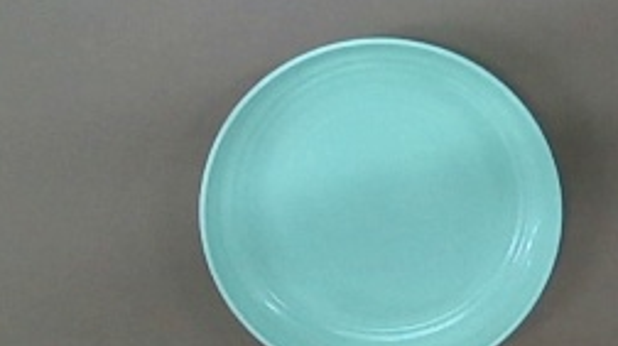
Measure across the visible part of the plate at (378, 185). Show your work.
Physical size ≈ 19.9 cm
Edges: (199, 212), (560, 212)
Size in the image = 560 - 199 = 361 px
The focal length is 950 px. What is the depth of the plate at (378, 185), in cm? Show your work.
Depth = focal length * physical size / size in the image = 950 * 19.9 / 361 = 52.4 cm
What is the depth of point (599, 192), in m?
0.546
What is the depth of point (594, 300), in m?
0.558
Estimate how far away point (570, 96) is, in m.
0.537
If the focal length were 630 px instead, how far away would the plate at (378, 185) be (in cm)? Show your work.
Depth = focal length * physical size / size in the image = 630 * 19.9 / 361 = 34.7 cm
